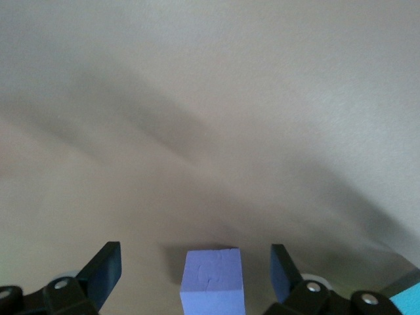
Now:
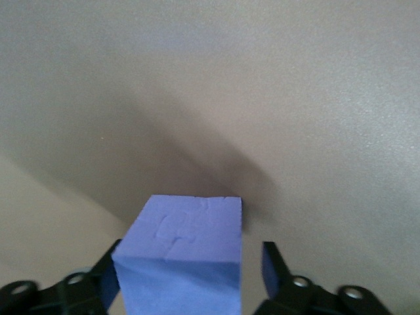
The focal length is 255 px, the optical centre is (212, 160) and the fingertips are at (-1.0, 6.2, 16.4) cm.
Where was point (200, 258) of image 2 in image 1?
[224, 290]
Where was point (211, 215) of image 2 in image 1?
[224, 262]
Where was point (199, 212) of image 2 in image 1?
[217, 261]
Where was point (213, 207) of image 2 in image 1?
[224, 257]
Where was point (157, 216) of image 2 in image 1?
[195, 266]
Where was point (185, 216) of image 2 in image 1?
[210, 265]
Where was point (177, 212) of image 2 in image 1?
[205, 262]
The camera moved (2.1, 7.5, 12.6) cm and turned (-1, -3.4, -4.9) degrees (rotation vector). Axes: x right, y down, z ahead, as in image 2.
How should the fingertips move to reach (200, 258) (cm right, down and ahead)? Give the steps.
In image 1: (224, 290)
Lens distortion: small
With the camera's turn undone = (224, 290) rotated by (1, 3.4, 4.9) degrees = (228, 286)
Disparity in x = 228 - 200 = 28 px
Pixels from centre = 228 - 212 = 16 px
Depth = (focal length · move right - pixels from centre · move ahead) / disparity = (255 · 2.1 - 16 · 12.6) / 28 = (535.5 - 201.6) / 28 = 333.9 / 28 = 11.9 cm
Right of the camera = (x - centre x) · depth / focal length = (200 - 212) · 11.9 / 255 = -0.6 cm
Down from the camera = (y - centre y) · depth / focal length = (258 - 160) · 11.9 / 255 = 4.6 cm
Offset = (right, down, depth) - fingertips = (-0.6, 4.6, 11.9) - (-1.0, 6.2, 16.4) = (0.4, -1.6, -4.5) cm
Between the fingers? no
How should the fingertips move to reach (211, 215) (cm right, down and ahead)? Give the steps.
In image 1: (224, 262)
Lens distortion: small
With the camera's turn undone = (224, 262) rotated by (1, 3.4, 4.9) degrees = (231, 259)
Disparity in y = 259 - 215 = 44 px
Pixels from centre = 259 - 160 = 99 px
Depth = (focal length · move down - pixels from centre · move ahead) / disparity = (255 · 7.5 - 99 · 12.6) / 44 = (1912.5 - 1247.4) / 44 = 665.1 / 44 = 15.1 cm
Right of the camera = (x - centre x) · depth / focal length = (211 - 212) · 15.1 / 255 = -0.1 cm
Down from the camera = (y - centre y) · depth / focal length = (215 - 160) · 15.1 / 255 = 3.3 cm
Offset = (right, down, depth) - fingertips = (-0.1, 3.3, 15.1) - (-1.0, 6.2, 16.4) = (0.9, -2.9, -1.3) cm
Between the fingers? no
